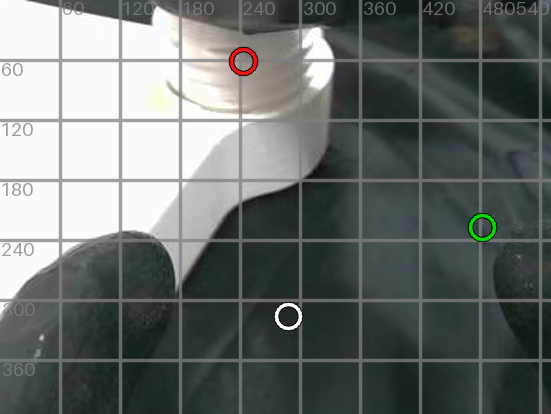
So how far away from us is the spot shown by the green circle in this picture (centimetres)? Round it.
about 18 centimetres
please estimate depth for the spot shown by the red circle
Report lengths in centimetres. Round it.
about 16 centimetres
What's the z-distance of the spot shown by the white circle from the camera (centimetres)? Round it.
about 16 centimetres
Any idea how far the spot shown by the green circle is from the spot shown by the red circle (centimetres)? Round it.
about 9 centimetres
